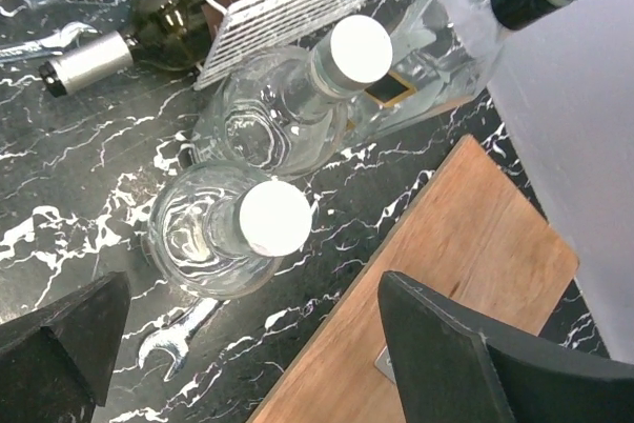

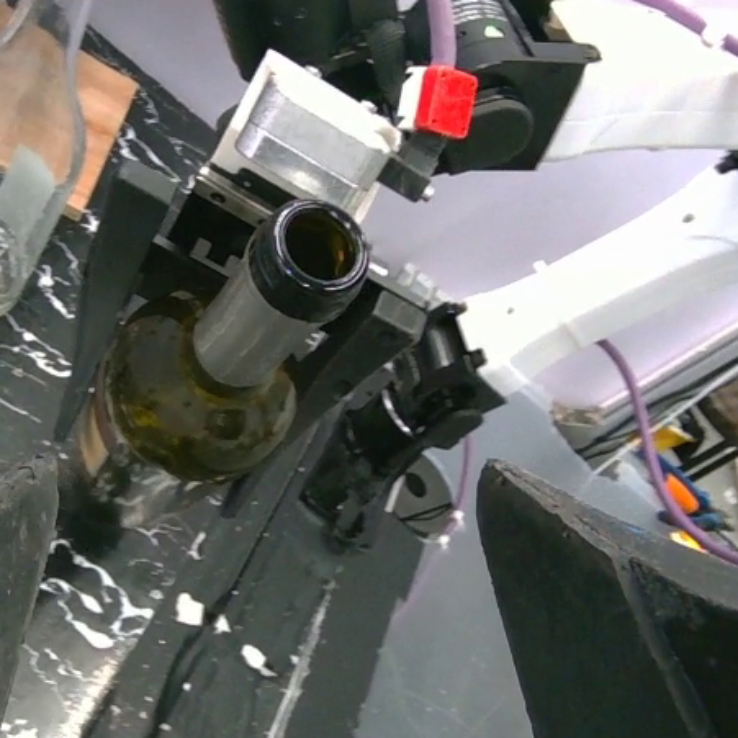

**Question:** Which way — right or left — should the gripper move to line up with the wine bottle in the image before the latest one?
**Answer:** right

